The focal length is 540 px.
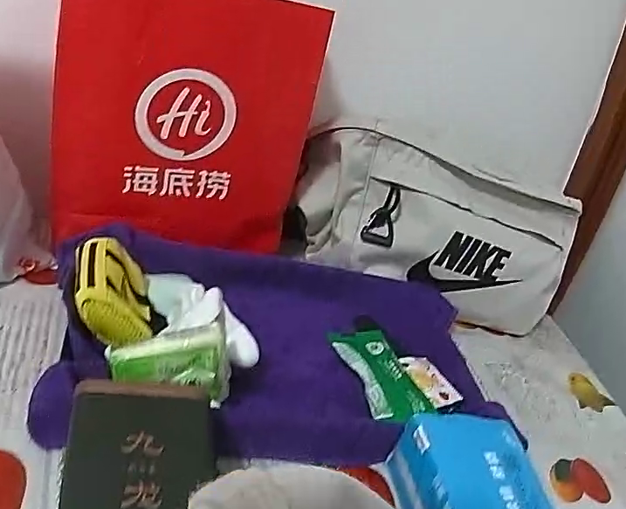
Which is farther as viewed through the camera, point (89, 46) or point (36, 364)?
point (89, 46)

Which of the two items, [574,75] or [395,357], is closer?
[395,357]

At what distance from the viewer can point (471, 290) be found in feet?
1.87

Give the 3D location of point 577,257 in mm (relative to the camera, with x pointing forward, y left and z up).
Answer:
(805, -429, 21)

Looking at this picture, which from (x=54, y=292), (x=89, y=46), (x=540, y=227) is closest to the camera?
(x=89, y=46)

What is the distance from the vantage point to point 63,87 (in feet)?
1.32

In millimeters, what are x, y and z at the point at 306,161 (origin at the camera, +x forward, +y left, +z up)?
(583, 6, 103)

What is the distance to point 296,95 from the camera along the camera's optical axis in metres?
0.47

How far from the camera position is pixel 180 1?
399mm

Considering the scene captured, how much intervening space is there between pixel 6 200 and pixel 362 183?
13.25 inches

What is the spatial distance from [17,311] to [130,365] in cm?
16.4

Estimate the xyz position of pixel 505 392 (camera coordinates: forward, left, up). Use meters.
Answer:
(0.504, -0.197, -0.127)

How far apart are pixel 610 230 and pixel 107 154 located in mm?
712

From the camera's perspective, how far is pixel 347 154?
53.3cm

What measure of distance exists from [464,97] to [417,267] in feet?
0.89

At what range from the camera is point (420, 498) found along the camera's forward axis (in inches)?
12.45

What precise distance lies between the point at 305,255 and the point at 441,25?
1.104ft

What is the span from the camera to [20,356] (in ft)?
1.17

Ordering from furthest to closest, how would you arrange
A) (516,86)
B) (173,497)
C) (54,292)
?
(516,86)
(54,292)
(173,497)

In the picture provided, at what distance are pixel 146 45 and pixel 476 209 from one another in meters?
0.36

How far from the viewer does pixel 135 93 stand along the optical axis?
1.394ft

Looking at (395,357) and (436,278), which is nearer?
(395,357)

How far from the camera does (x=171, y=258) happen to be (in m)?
0.48
